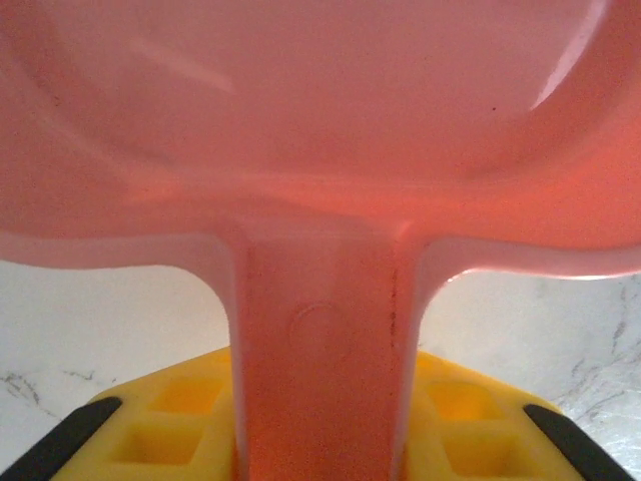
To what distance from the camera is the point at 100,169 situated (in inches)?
3.19

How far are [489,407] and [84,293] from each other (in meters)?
0.10

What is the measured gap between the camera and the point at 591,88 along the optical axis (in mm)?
78

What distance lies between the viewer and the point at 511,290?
4.08 inches

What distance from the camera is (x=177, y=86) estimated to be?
83 millimetres

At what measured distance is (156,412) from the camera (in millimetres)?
61

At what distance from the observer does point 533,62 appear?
0.08 meters

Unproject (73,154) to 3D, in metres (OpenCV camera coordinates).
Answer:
(-0.051, -0.017, 0.080)

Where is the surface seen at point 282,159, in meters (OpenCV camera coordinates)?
(-0.008, -0.017, 0.086)

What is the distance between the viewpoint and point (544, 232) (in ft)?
0.20

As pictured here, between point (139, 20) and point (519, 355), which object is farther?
point (519, 355)

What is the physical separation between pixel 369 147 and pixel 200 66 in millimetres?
39

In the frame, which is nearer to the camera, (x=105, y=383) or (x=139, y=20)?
(x=139, y=20)

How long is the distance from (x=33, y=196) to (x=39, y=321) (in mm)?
52

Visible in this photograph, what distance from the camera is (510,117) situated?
0.08 m

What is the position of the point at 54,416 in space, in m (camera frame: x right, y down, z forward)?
(-0.082, 0.055, 0.120)

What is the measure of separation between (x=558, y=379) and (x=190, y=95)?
131 millimetres

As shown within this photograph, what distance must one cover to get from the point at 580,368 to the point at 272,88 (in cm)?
12.0

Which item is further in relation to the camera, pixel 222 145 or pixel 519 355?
pixel 519 355

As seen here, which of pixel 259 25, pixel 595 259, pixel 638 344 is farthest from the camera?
pixel 638 344

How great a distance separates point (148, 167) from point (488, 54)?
2.98 inches

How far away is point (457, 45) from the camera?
8.0 centimetres

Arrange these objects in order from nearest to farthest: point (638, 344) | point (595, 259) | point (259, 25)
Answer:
point (595, 259), point (259, 25), point (638, 344)
